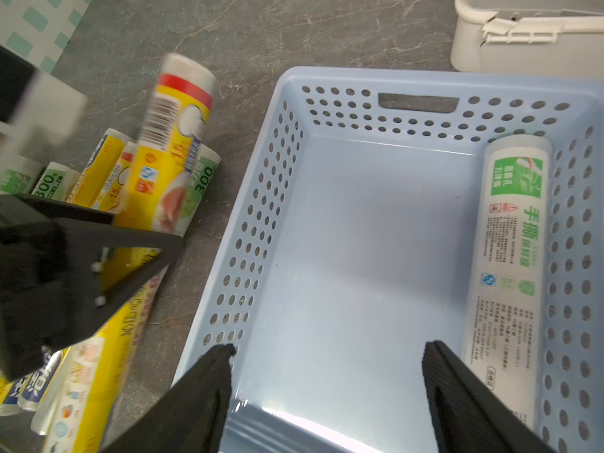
Prompt: in the photo, does the green label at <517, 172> have to go down or up to get to the basket at <339, 279>?
Response: Down

Prompt: Is the gripper positioned right of where the basket at <339, 279> is?
Response: No

Prompt: Please say whether the basket at <339, 279> appears left or right of the green label in the photo.
Response: Left

